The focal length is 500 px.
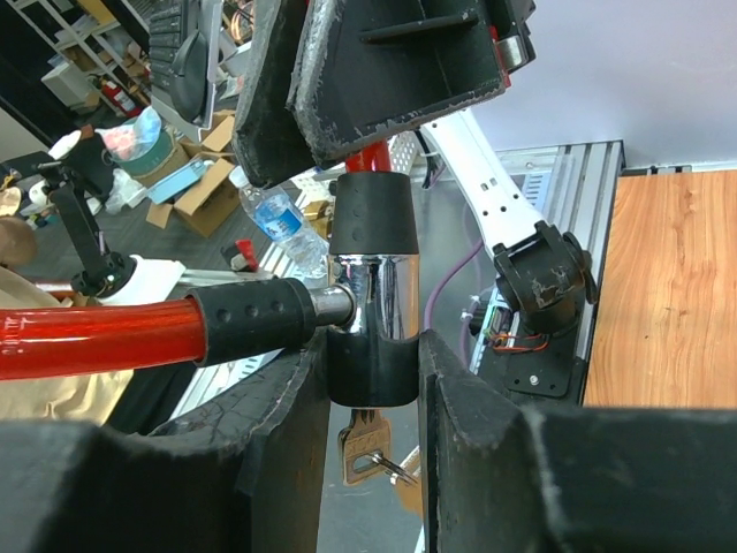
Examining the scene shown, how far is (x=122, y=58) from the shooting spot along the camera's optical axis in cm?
422.2

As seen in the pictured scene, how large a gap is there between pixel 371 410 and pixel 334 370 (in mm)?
15

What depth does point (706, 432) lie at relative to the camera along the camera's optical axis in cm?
3.2

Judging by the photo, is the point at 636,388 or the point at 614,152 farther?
the point at 614,152

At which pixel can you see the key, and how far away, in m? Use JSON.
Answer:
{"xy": [364, 446], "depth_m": 0.134}

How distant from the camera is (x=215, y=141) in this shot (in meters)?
2.98

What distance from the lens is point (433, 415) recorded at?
0.261 ft

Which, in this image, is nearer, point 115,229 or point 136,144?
point 136,144

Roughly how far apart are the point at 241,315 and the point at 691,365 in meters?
0.52

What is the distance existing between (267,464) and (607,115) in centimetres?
74.5

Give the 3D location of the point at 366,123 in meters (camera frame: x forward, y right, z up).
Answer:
(0.111, 0.000, 0.034)

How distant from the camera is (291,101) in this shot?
115 millimetres

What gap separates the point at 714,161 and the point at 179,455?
0.80 meters

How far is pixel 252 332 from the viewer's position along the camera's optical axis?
113mm

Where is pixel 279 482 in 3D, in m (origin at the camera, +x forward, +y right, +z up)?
(0.074, -0.013, -0.030)

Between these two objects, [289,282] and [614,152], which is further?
[614,152]

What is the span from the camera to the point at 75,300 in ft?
3.18

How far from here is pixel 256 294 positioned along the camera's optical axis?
117 mm
